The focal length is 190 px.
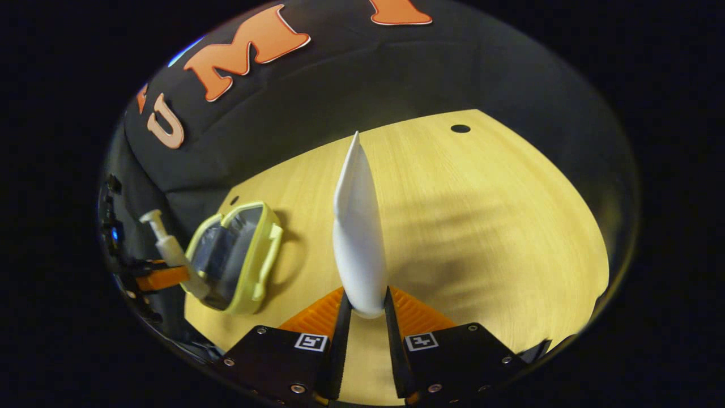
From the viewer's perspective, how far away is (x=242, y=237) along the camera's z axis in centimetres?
43.4

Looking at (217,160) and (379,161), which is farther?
(217,160)

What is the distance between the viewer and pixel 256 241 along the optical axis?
0.963 feet

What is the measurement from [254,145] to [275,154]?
9.2cm

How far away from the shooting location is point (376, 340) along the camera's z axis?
0.584 feet

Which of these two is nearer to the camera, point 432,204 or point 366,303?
point 366,303

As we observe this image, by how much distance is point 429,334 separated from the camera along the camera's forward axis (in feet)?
0.21

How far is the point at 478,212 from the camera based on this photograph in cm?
25.7

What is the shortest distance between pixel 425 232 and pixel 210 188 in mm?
984

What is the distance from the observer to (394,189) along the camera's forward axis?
356 millimetres

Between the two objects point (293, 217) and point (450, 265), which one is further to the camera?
point (293, 217)

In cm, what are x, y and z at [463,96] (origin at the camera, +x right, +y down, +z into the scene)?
(33.2, -42.4, 42.1)

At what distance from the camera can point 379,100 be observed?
1.459 feet

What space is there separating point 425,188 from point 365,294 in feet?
0.89

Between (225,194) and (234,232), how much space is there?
1.643 ft

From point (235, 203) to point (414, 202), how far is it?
0.69 m

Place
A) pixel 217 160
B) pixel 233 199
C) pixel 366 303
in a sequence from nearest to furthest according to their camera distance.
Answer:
pixel 366 303 < pixel 217 160 < pixel 233 199

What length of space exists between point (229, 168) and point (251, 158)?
13.8 cm

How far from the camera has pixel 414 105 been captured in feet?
1.52

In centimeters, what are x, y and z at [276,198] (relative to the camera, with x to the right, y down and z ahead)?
(-26.3, -3.5, 50.4)

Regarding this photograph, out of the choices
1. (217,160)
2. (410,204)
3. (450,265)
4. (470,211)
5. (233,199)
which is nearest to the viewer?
(450,265)

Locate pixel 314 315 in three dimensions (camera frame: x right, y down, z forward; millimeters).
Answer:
(-31, 78, 95)

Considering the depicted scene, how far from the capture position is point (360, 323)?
0.658ft
